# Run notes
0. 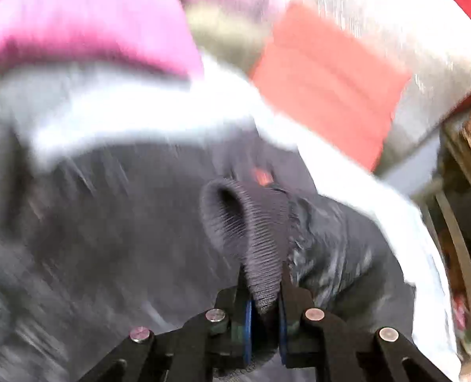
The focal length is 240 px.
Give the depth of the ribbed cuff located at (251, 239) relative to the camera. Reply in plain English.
From the look of it, the ribbed cuff located at (251, 239) is 103 mm from the camera.
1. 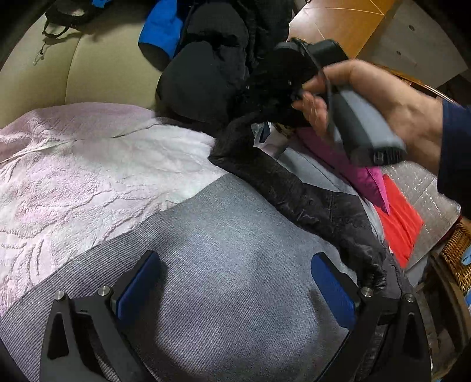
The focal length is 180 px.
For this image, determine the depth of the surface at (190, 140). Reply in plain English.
The distance between the lens and the surface at (190, 140) is 225 mm.
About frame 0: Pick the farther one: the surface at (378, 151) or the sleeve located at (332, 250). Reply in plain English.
In terms of distance to the camera, between the surface at (378, 151) and the sleeve located at (332, 250) the larger belongs to the surface at (378, 151).
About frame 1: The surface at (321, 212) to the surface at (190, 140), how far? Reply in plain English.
Going straight from the surface at (321, 212) to the surface at (190, 140) covers 196 mm.
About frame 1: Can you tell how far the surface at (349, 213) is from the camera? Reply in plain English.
Measured from the camera, the surface at (349, 213) is 241 mm away.
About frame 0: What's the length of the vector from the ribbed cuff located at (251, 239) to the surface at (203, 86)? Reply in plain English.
The 3D distance between the ribbed cuff located at (251, 239) and the surface at (203, 86) comes to 319 mm.
